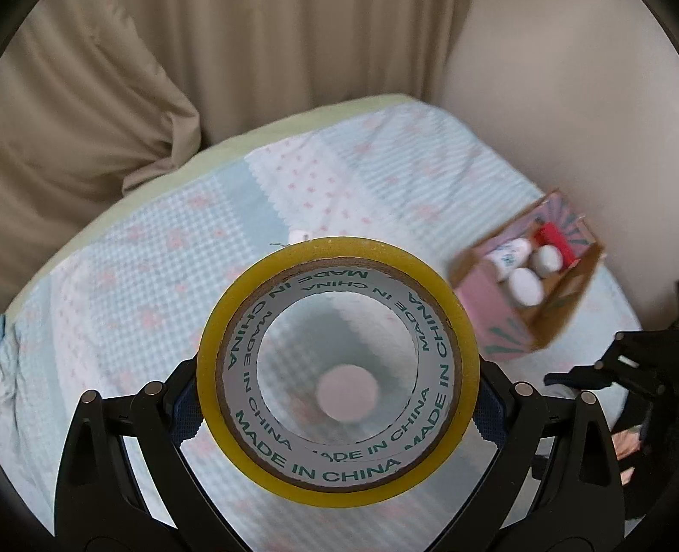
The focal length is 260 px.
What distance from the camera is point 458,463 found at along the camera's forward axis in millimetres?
267

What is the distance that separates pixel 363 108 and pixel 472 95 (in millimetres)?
408

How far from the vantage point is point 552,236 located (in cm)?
40.5

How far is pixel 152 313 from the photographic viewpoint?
1.164ft

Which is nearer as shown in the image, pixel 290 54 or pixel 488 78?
pixel 290 54

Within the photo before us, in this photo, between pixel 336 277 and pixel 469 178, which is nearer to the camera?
pixel 336 277

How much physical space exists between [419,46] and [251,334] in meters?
0.952

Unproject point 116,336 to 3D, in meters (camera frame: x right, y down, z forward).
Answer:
(-0.388, 0.111, 0.328)

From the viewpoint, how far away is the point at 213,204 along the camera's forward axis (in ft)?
1.529

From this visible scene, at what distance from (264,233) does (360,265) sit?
37.9cm

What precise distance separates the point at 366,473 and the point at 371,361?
0.272m

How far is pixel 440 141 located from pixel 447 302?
0.645 m

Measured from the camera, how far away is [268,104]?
1.808 ft

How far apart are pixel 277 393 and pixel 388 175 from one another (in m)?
0.450

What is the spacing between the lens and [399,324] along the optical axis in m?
0.369

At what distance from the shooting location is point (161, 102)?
347mm

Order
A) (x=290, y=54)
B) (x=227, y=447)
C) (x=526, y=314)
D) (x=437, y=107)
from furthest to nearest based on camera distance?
1. (x=437, y=107)
2. (x=290, y=54)
3. (x=526, y=314)
4. (x=227, y=447)

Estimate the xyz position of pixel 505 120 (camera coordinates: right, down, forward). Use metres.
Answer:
(0.537, -0.495, 0.611)

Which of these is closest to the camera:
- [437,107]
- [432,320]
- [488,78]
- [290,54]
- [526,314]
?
[432,320]

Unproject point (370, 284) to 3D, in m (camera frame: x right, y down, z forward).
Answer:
(0.012, 0.003, 0.104)

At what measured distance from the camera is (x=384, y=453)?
85 mm

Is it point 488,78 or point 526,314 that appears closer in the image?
point 526,314

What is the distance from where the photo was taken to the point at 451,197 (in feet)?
1.591
